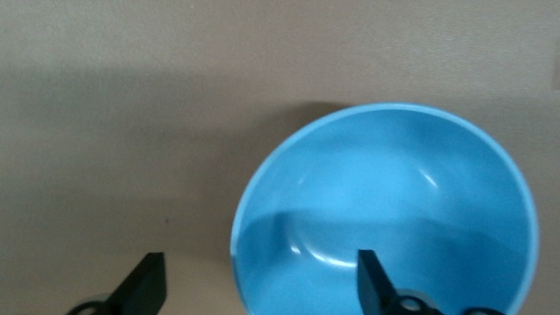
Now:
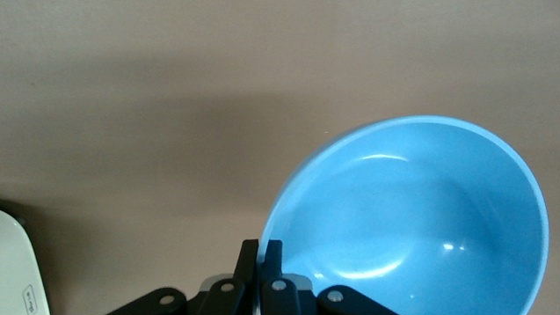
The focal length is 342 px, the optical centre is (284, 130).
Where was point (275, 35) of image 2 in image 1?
out of view
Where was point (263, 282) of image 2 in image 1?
on the gripper
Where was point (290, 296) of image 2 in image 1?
on the gripper
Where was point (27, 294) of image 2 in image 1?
out of view
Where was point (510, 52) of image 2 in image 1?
out of view
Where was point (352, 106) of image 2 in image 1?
out of view
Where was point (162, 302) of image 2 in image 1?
on the gripper
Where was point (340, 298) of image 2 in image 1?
on the gripper
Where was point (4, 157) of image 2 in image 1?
out of view
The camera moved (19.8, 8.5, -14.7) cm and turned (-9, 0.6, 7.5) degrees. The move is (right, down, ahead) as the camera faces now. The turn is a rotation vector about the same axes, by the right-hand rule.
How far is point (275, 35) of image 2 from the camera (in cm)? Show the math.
Match in image 1: out of view, so can't triangulate
Depth by eye ~ 34.5 cm
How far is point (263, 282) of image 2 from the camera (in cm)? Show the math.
Match in image 1: it moves with the camera, so can't triangulate
Depth by eye ~ 12.4 cm
